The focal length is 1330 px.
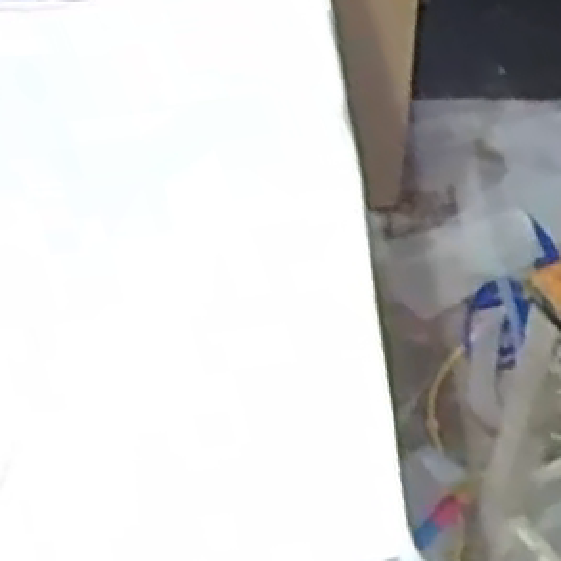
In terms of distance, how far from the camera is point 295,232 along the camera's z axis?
2.328ft

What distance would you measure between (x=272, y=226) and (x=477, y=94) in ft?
4.318

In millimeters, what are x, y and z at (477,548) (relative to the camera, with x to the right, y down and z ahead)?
(204, 277, 1388)

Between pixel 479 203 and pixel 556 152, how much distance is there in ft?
0.615

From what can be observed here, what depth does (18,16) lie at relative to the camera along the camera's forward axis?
32.28 inches

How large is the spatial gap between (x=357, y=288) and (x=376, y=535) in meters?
0.151

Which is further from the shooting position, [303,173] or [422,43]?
[422,43]

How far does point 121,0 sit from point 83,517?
36.6cm

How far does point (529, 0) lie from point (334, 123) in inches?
47.66

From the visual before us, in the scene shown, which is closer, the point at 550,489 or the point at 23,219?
the point at 23,219

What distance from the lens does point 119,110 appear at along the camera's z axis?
74.7 cm

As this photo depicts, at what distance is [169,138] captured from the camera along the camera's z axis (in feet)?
2.409

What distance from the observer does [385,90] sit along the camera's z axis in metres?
1.884

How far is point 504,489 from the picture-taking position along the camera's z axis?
1.319 m

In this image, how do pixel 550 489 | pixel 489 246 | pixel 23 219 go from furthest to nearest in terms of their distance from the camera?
pixel 489 246, pixel 550 489, pixel 23 219

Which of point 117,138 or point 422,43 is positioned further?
point 422,43

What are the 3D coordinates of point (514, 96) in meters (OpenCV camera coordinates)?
(0.355, -0.279, 1.994)

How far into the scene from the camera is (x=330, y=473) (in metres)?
0.608

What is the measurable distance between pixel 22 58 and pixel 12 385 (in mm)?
244

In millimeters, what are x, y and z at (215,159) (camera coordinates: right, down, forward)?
(-36, -66, 732)

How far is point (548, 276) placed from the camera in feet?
3.676

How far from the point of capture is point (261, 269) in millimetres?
692

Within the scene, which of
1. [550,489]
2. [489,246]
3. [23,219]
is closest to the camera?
[23,219]
